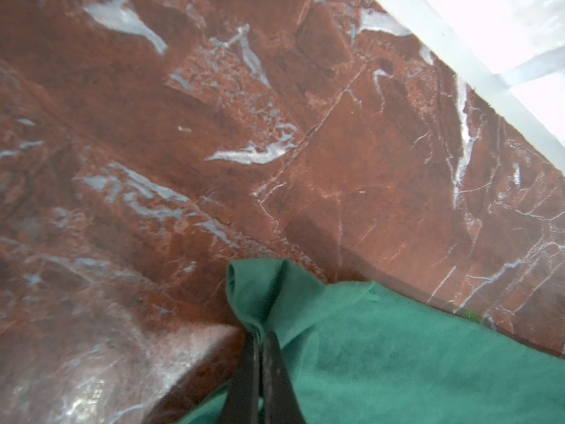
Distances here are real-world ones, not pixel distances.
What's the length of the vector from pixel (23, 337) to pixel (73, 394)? Around 2.6 cm.
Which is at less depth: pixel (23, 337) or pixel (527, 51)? Pixel (23, 337).
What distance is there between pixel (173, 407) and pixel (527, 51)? Around 26.2 cm.
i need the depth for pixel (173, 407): Around 9.5 cm.
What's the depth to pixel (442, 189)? Around 14.2 cm.
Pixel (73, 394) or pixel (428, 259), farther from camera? Pixel (428, 259).
